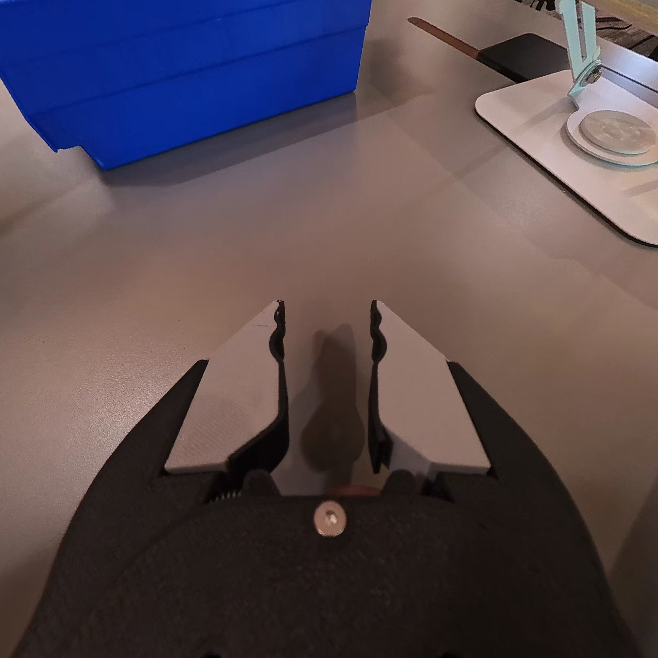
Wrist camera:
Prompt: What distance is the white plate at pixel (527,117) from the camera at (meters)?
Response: I'd estimate 0.276 meters.

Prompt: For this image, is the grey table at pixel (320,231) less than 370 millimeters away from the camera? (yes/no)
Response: Yes

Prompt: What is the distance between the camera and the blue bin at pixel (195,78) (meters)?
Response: 0.220 meters, roughly.

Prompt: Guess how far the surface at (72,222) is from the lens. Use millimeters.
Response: Roughly 218 millimeters from the viewpoint.

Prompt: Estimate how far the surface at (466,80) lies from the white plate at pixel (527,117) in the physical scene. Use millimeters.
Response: About 90 millimeters.

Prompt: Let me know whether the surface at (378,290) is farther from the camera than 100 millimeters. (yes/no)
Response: Yes

